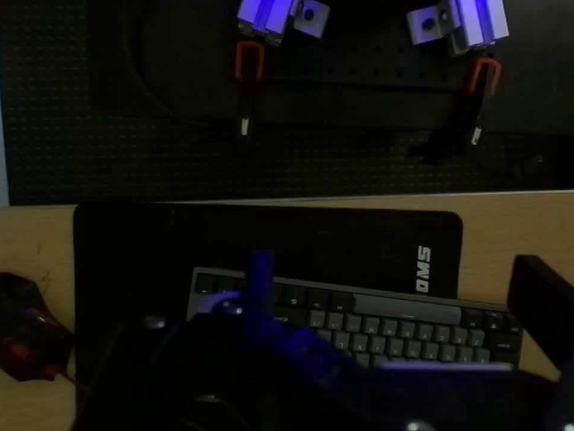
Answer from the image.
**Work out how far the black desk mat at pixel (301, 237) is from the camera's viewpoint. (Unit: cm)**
Roughly 45.6 cm.

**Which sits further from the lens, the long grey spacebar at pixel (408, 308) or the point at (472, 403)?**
The long grey spacebar at pixel (408, 308).

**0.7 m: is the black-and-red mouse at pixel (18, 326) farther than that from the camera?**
No.

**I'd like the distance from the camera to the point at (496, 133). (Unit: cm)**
Roughly 49.7 cm.

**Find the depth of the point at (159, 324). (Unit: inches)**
Roughly 4.2 in.

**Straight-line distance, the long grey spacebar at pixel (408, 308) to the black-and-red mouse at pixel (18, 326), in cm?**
Roughly 37.5 cm.

